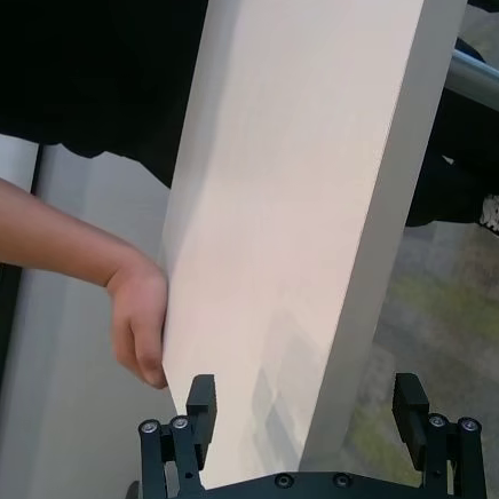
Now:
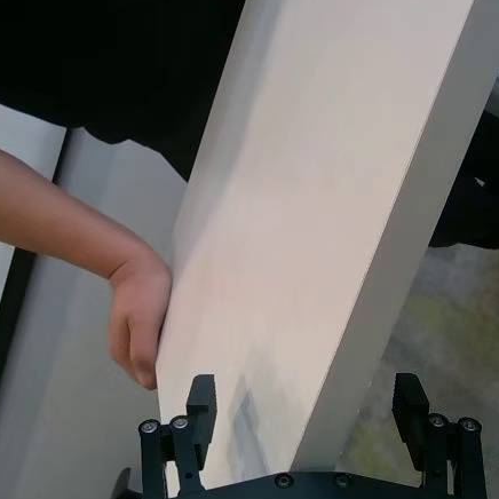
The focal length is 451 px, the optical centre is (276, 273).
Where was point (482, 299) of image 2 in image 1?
[463, 273]
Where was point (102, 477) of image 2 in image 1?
[111, 494]
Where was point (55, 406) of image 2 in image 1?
[56, 429]
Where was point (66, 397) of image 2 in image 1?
[66, 418]
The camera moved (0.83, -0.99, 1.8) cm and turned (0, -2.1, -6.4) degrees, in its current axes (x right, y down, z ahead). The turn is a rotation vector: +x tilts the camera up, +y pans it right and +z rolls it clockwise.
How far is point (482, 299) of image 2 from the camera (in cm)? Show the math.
In image 1: (463, 273)
Lens distortion: small
Without the rotation = (463, 273) rotated by (0, 2.1, 6.4) degrees = (481, 295)
Disparity in y = 295 - 299 = -4 px, too small to triangulate
Depth by eye: about 106.6 cm
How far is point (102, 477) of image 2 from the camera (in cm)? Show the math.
In image 1: (111, 494)
Lens distortion: small
Without the rotation = (111, 494) rotated by (0, 2.1, 6.4) degrees = (106, 472)
Disparity in y = 472 - 477 = -5 px, too small to triangulate
Depth by eye: about 150.4 cm
